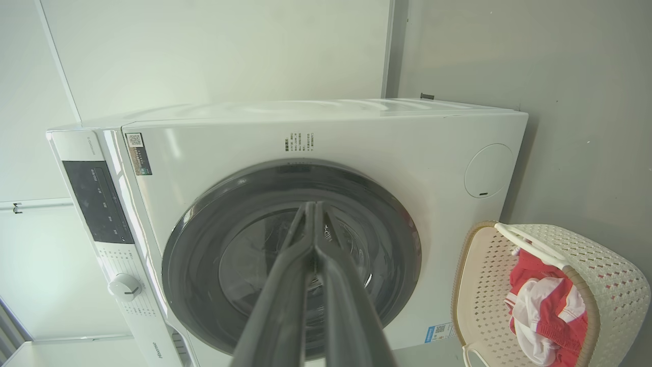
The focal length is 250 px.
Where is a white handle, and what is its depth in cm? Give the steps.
Pixel: (551, 258)
Edge pixels: (496, 223), (566, 266)
Span in pixels = sqrt((566 - 496)^2 + (266 - 223)^2) = 82 px
True span ≈ 11.0 cm
Depth = focal length * true span / span in pixels = 250 * 11.0 / 82 = 33.5 cm
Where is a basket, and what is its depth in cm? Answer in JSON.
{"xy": [492, 339], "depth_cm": 50.8}
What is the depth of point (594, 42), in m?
0.353
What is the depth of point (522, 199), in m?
0.512
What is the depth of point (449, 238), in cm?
54.3
